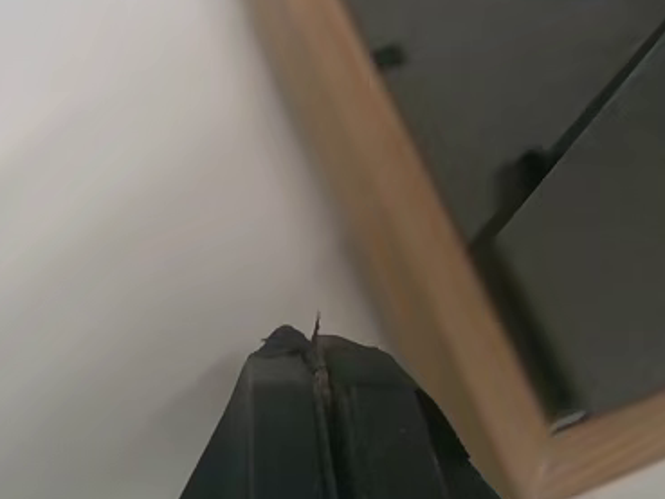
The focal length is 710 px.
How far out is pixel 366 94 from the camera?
11.9cm

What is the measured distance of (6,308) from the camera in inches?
4.50

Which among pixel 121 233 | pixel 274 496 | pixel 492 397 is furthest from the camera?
pixel 121 233

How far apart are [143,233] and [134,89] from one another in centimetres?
3.2

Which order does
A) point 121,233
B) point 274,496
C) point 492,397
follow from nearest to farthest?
point 274,496, point 492,397, point 121,233

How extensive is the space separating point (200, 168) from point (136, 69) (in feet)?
0.085

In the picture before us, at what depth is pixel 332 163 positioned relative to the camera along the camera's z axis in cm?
12.6

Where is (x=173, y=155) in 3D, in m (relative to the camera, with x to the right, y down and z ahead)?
(-0.030, -0.017, 0.132)

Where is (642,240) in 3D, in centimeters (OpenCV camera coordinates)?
(4.6, -0.1, 11.1)

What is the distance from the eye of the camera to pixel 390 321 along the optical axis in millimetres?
118

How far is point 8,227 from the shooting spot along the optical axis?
0.396 ft

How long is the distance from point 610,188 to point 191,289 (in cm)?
6.8

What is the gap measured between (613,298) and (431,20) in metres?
0.055

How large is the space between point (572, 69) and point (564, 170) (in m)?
0.019

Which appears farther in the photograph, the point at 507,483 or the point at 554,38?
the point at 554,38

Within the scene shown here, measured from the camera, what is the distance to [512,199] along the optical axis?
11.1cm

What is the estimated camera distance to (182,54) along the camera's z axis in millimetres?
141

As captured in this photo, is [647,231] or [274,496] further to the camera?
[647,231]

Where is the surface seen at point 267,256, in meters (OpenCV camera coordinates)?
(-0.012, 0.001, 0.125)

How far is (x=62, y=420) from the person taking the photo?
4.24 inches

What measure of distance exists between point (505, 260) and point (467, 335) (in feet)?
0.043

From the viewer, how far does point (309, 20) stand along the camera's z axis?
0.126m

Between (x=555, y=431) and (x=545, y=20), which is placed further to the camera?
(x=545, y=20)
